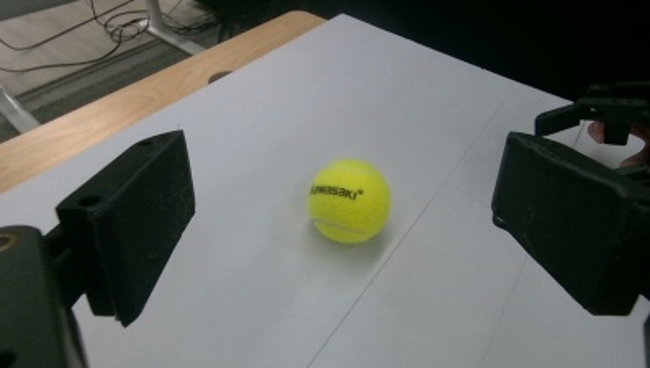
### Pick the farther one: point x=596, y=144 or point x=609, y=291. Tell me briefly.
Of point x=596, y=144 and point x=609, y=291, the one with the larger depth is point x=596, y=144.

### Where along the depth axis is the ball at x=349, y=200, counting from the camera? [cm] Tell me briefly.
From the viewpoint of this photo, the ball at x=349, y=200 is 25.8 centimetres away.

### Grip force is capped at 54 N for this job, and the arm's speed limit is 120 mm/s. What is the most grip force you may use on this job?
I may use up to 54 N of grip force.

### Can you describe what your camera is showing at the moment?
A bright yellow ball with dark lettering rests on a white surface, between two black gripper jaws. A strip of light wood runs along the edge of the surface, and dark cables lie on the floor beyond it.

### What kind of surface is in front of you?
A white tabletop with wooden edging

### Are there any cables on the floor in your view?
Yes, some dark ones.

